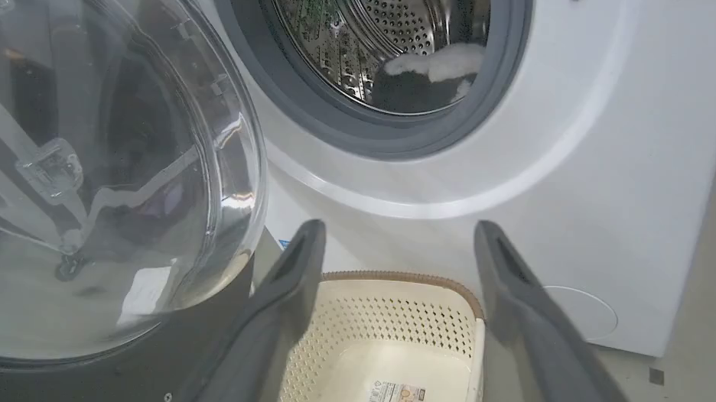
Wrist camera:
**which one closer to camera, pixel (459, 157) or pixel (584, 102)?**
pixel (584, 102)

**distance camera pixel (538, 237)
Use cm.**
39.5 cm

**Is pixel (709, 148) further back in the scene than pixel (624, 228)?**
no

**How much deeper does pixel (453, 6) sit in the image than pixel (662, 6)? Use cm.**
45.5 cm

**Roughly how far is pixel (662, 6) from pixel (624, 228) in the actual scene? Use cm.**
19.8 cm

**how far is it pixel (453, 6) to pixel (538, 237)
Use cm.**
48.4 cm

